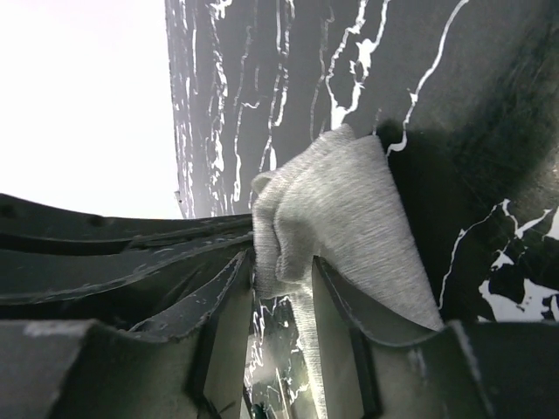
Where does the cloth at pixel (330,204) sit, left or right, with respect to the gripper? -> right
